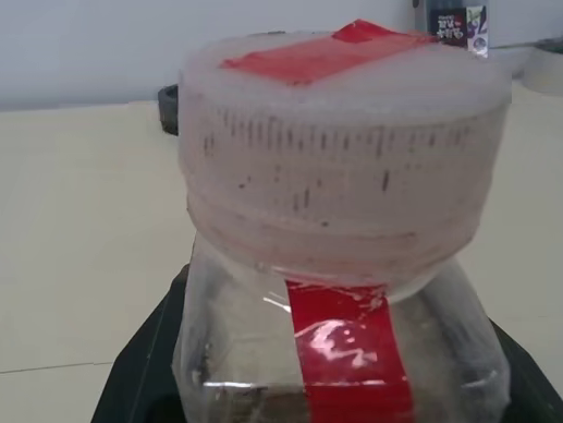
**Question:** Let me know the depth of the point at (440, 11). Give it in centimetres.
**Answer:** 47.7 cm, roughly.

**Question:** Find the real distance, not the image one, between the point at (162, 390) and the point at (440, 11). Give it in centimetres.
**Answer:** Around 51.8 cm.

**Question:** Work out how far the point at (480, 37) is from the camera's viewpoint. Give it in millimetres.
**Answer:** Depth: 486 mm.

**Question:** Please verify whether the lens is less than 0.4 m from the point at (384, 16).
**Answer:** No

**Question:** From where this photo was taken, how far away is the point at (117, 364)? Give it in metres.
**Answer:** About 0.066 m.

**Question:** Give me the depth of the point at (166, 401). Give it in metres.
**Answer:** 0.059 m or so.

